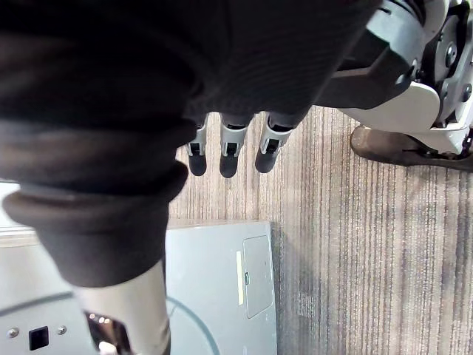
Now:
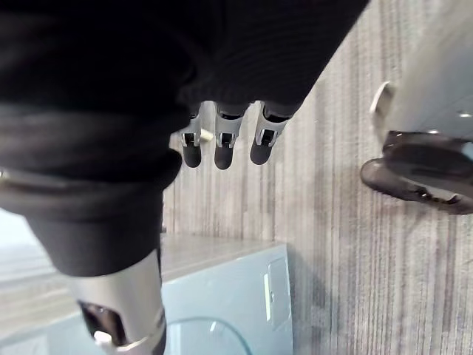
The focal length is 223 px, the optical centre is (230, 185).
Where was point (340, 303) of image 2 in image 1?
[330, 288]
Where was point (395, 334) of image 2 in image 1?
[394, 324]
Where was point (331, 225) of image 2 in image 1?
[319, 197]
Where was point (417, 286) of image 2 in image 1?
[420, 264]
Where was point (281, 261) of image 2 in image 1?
[263, 239]
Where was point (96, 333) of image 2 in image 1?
on the gripper
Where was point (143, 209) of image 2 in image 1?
on the gripper
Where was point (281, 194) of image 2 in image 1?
hidden
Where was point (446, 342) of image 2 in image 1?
[457, 333]
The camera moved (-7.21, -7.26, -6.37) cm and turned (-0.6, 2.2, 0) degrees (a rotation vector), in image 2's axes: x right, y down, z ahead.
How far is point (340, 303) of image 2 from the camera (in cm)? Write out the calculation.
Match in image 1: (330, 288)
Lens distortion: small
With the camera's turn undone = (330, 288) rotated by (0.6, -2.2, 0) degrees = (319, 284)
Parallax in x = 319 − 340 = -21 px
Pixels from centre = 319 − 230 = 89 px
Depth = (focal length × move right − pixels from centre × move ahead) / parallax = (223 × (-7.21) − 89 × (-6.37)) / (-21) = (-1607.83 − (-566.93)) / (-21) = -1040.9 / (-21) = 49.6 cm
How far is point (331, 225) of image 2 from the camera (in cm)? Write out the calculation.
Match in image 1: (319, 197)
Lens distortion: small
With the camera's turn undone = (319, 197) rotated by (0.6, -2.2, 0) degrees = (309, 195)
Parallax in y = 195 − 225 = -30 px
Pixels from centre = 195 − 185 = 10 px
Depth = (focal length × move down − pixels from centre × move ahead) / parallax = (223 × (-7.26) − 10 × (-6.37)) / (-30) = (-1618.98 − (-63.7)) / (-30) = -1555.28 / (-30) = 51.8 cm
